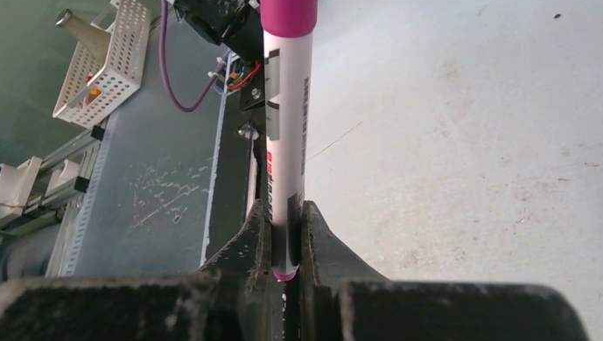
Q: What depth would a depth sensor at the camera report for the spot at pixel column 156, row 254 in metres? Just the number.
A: 0.509
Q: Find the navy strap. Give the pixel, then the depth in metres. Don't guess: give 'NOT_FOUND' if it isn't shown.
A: NOT_FOUND
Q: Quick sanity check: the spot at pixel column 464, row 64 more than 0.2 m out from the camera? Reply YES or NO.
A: YES.
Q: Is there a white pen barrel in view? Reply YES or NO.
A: YES.
